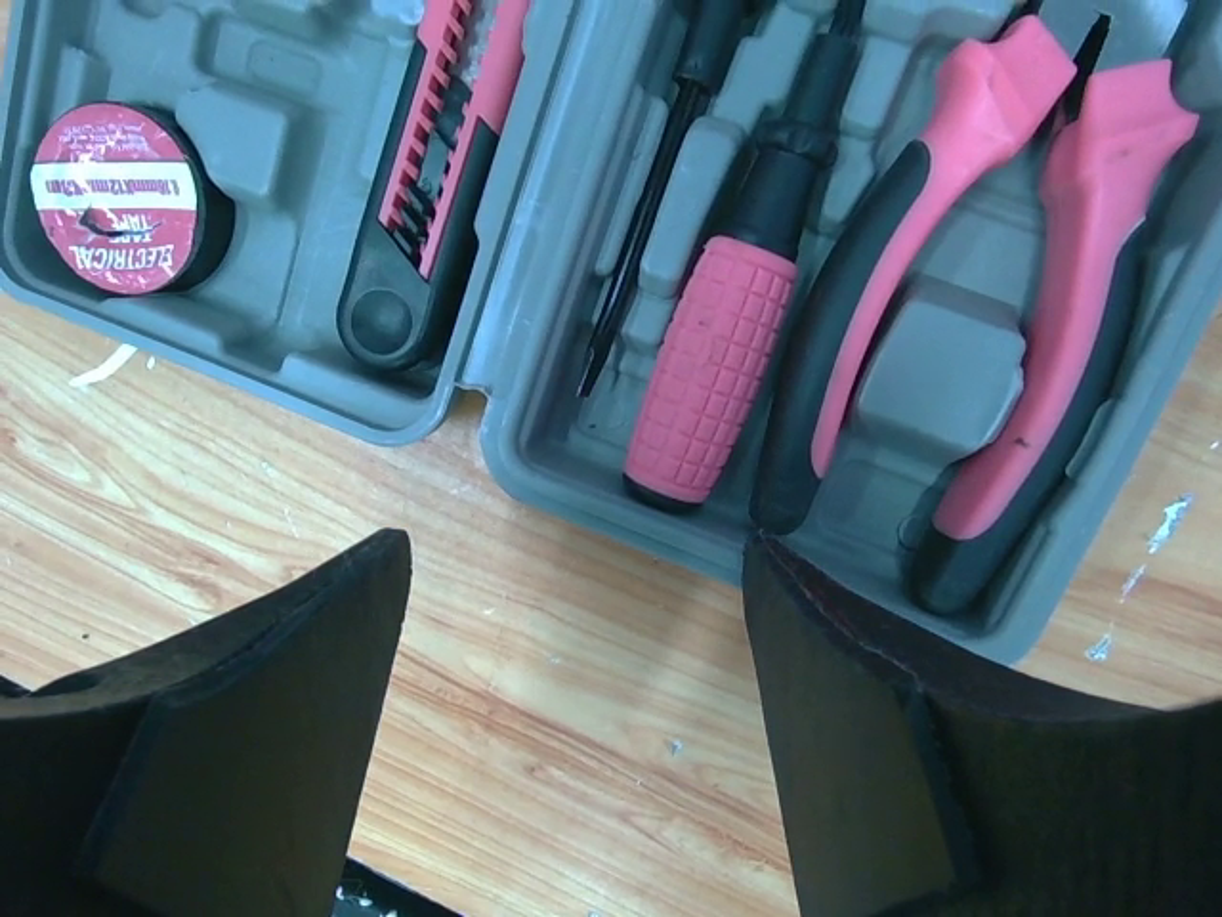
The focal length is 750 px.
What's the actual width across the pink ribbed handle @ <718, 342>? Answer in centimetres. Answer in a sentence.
The pink ribbed handle @ <718, 342> measures 2.1 cm across.
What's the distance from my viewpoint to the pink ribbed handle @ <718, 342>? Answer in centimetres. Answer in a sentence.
In this image, the depth of the pink ribbed handle @ <718, 342> is roughly 14.7 cm.
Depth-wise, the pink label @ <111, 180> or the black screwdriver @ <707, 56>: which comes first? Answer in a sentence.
In the comparison between the pink label @ <111, 180> and the black screwdriver @ <707, 56>, the closer to the camera is the black screwdriver.
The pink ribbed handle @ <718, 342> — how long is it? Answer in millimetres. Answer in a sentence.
The overall length of the pink ribbed handle @ <718, 342> works out to 52 mm.
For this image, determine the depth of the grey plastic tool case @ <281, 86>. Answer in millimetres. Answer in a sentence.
The depth of the grey plastic tool case @ <281, 86> is 171 mm.
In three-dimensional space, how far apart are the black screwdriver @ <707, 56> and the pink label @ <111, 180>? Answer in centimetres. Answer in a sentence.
The distance separating the black screwdriver @ <707, 56> and the pink label @ <111, 180> is roughly 13.6 cm.
